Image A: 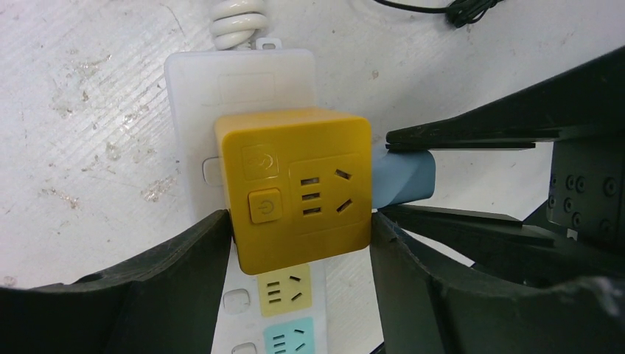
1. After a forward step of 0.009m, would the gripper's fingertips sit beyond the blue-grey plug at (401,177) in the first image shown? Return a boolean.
False
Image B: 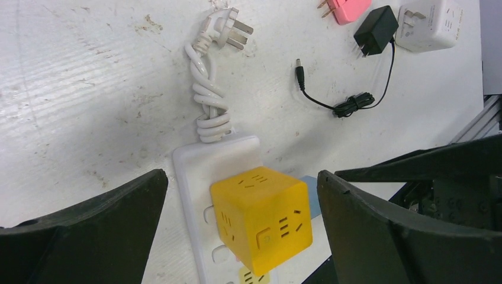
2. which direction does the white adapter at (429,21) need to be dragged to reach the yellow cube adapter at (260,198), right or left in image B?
Left
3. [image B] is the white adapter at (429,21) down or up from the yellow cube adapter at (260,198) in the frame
Up
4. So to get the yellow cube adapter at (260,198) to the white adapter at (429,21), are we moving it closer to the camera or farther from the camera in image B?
Farther
